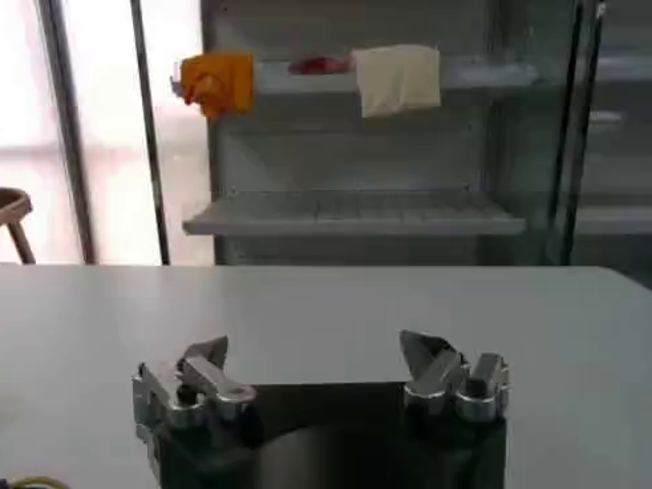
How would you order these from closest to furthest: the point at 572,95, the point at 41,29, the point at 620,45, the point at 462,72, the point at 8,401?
the point at 8,401
the point at 572,95
the point at 462,72
the point at 620,45
the point at 41,29

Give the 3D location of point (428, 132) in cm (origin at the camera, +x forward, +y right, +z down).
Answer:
(143.4, 32.7, -35.9)

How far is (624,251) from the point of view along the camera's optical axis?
4.637ft

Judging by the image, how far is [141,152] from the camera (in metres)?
1.748

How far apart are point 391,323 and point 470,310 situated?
0.319 feet

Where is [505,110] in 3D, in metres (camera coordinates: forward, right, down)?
(1.350, 0.538, -0.401)

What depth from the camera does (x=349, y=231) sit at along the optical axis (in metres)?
1.154

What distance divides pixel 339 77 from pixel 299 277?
0.666 m

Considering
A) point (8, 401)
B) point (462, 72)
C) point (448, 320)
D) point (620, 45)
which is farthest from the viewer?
point (620, 45)

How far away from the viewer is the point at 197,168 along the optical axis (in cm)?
171.5

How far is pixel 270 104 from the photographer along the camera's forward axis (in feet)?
4.727

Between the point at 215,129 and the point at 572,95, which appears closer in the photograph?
the point at 572,95

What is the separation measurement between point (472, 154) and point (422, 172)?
0.162m

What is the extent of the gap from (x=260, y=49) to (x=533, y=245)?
1.014 m

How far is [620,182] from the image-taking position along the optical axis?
4.654 feet

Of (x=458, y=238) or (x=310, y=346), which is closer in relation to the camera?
(x=310, y=346)

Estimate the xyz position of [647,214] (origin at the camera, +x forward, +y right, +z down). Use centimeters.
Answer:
(118.9, 84.7, -7.8)

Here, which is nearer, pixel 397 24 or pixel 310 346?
pixel 310 346

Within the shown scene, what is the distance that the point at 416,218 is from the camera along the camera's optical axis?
1.175 m

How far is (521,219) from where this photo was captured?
1.150 metres

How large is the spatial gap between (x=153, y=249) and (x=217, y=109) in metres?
0.962

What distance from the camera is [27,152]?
181.5 cm

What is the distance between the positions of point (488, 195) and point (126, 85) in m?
1.394
